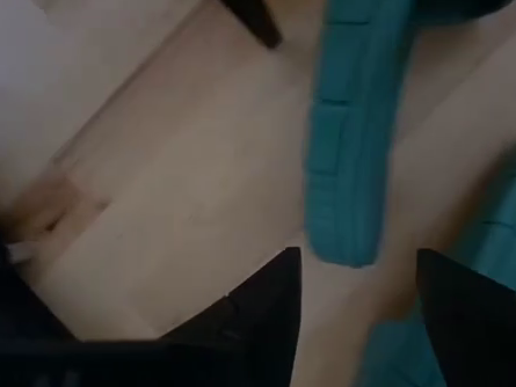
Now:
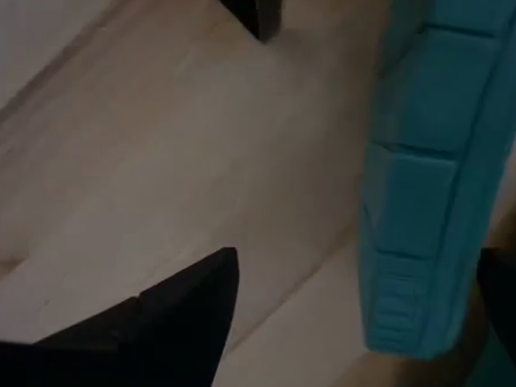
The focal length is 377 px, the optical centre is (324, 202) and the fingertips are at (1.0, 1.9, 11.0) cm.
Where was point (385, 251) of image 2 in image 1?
[314, 171]
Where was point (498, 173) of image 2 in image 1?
[388, 119]
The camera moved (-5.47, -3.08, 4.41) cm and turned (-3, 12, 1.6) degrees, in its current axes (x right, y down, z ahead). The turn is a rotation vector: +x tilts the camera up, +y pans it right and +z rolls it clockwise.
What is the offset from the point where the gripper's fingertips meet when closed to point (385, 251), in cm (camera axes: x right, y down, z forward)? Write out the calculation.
In image 1: (314, 171)
Lens distortion: small
Without the rotation = (314, 171) rotated by (3, -12, -1.6) degrees = (232, 151)
Disparity in x = 232 - 385 = -153 px
Pixels from centre = 232 - 324 = -92 px
Depth = (focal length * move right - pixels from centre * move ahead) / disparity = (377 * (-5.47) - (-92) * 4.41) / (-153) = (-2062.19 - (-405.72)) / (-153) = -1656.47 / (-153) = 10.8 cm
Right of the camera = (x - centre x) * depth / focal length = (385 - 324) * 10.8 / 377 = 1.7 cm
Down from the camera = (y - centre y) * depth / focal length = (251 - 202) * 10.8 / 377 = 1.4 cm
From the fingertips = (right, down, depth) - fingertips = (1.7, 1.4, 10.8) - (1.0, 1.9, 11.0) = (0.7, -0.5, -0.2) cm
Between the fingers? yes
